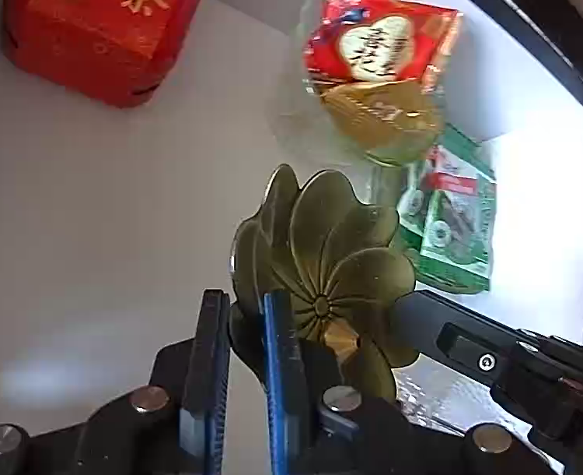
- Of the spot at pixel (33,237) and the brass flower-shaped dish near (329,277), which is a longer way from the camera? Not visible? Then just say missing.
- the spot at pixel (33,237)
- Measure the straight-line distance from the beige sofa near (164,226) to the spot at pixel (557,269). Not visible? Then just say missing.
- missing
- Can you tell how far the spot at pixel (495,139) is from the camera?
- about 13.2 in
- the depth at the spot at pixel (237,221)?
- about 9.5 in
